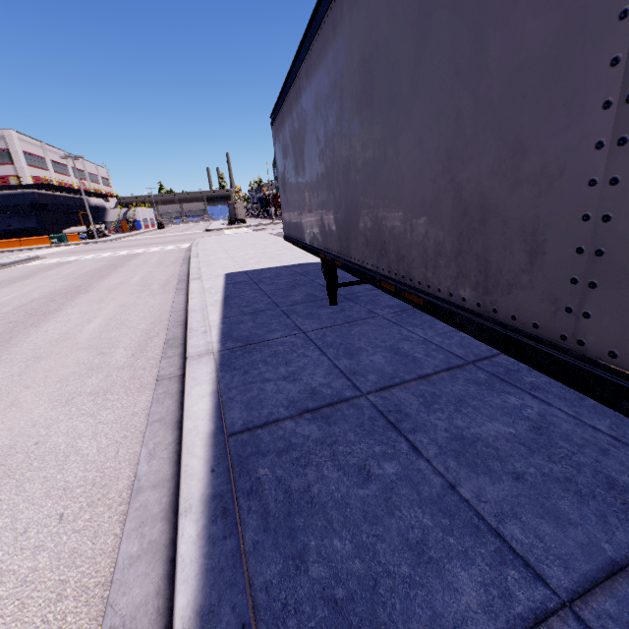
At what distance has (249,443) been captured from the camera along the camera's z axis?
2.42 meters

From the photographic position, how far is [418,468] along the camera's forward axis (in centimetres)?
206

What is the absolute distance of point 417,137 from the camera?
2072mm

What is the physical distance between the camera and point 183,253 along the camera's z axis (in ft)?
60.8

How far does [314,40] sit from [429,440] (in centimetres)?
440

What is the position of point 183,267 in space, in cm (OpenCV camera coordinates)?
(-524, -187, 1257)

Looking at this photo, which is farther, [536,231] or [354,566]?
[354,566]

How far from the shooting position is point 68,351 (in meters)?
5.30

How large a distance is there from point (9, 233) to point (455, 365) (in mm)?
63362

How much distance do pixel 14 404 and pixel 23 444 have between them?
1097mm

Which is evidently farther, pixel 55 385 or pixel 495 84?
pixel 55 385

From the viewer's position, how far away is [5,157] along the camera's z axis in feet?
141

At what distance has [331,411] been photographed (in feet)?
8.90

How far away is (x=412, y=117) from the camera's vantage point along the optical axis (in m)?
2.09

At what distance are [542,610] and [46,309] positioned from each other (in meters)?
10.7

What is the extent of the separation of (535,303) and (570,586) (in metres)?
1.26

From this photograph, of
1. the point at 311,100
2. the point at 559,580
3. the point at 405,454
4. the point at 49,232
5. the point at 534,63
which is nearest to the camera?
the point at 534,63

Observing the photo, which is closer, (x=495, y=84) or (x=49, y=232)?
(x=495, y=84)

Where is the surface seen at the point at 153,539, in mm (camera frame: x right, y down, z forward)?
(-1006, 1406, 1969)

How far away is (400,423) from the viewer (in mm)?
2494

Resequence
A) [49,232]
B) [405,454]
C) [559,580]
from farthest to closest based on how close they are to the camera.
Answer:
[49,232], [405,454], [559,580]

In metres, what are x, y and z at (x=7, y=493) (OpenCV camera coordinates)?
(-2.45, 1.43, 2.51)

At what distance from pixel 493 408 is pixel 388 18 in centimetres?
299
